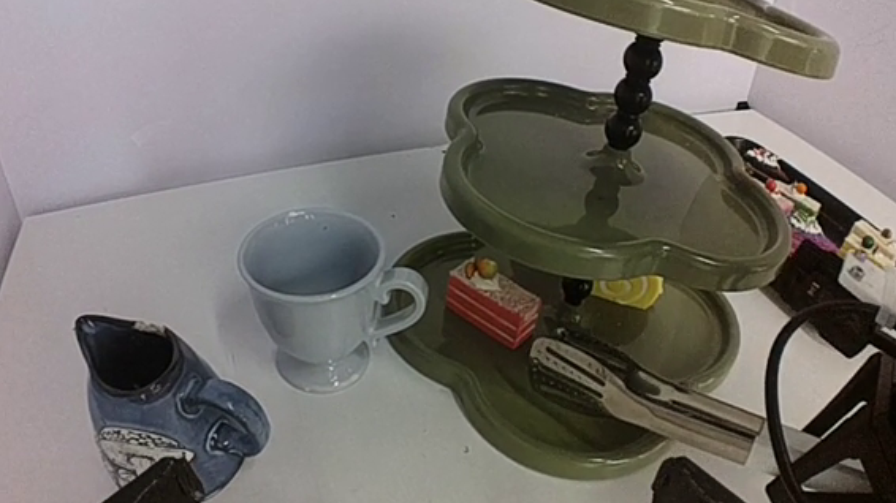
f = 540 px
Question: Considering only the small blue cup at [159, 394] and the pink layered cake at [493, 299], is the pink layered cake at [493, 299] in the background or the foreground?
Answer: the background

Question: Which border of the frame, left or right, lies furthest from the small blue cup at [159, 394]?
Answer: right

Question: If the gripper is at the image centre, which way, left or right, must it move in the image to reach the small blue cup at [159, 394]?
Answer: left

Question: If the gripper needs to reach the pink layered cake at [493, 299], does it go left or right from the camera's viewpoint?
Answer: right

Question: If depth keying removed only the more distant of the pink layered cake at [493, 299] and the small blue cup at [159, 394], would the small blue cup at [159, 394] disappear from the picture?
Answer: no

